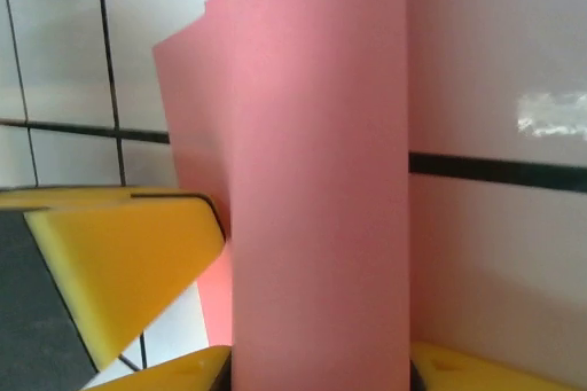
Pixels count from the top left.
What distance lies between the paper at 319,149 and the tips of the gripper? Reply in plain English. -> Right now, the paper at 319,149 is 5.0 cm from the gripper tips.
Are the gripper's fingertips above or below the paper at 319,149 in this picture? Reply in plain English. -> The gripper's fingertips appear below the paper at 319,149 in the picture.
